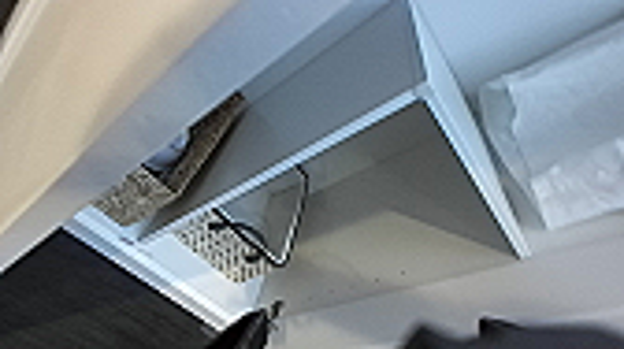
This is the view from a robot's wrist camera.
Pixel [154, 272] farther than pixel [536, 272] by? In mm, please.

250mm

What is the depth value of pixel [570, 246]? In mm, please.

559mm

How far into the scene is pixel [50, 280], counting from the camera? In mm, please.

701mm

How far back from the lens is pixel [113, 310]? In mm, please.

776mm

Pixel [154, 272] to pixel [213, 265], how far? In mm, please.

159mm

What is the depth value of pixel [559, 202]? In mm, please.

540mm

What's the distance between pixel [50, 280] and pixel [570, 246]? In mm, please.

1005mm

